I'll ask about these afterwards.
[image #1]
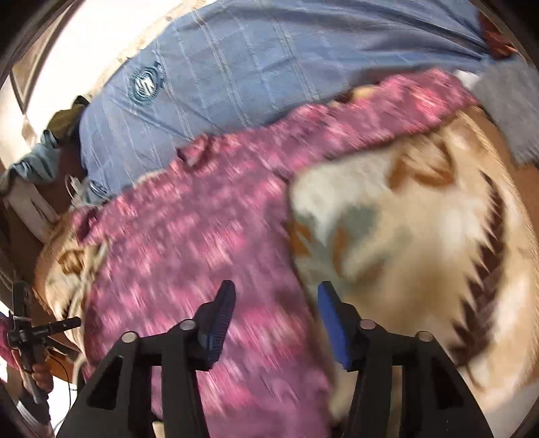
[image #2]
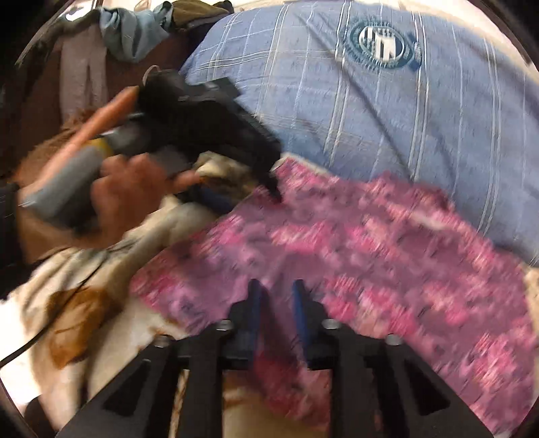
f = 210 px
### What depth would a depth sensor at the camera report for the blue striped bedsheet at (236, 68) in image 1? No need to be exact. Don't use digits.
thirty-four centimetres

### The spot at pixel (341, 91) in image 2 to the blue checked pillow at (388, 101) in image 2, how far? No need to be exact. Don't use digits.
eight centimetres

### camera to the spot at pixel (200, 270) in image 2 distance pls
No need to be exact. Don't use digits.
sixteen centimetres

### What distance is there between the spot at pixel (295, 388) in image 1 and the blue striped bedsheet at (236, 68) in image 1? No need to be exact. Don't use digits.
fifty-two centimetres

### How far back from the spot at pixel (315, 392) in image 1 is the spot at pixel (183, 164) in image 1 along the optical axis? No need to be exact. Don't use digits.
thirty-two centimetres

